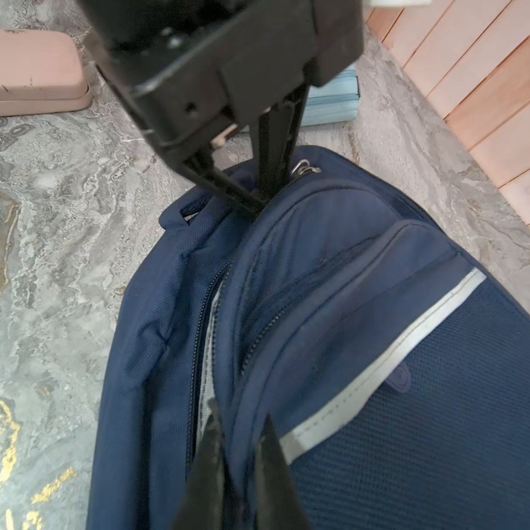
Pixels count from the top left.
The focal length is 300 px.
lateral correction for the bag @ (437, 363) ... Right
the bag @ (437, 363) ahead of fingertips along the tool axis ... 5 centimetres
